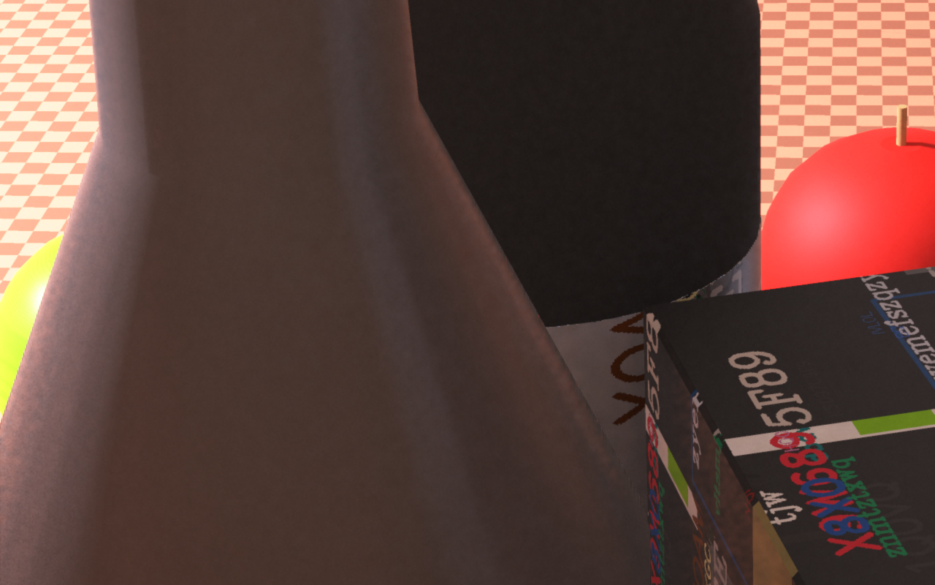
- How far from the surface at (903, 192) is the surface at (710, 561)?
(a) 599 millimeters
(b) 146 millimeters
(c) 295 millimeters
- c
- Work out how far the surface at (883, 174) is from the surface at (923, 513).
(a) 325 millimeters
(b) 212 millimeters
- a
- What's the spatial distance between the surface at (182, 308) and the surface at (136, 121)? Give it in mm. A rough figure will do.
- 18 millimeters.
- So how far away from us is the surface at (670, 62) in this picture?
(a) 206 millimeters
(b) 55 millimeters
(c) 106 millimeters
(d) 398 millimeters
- d
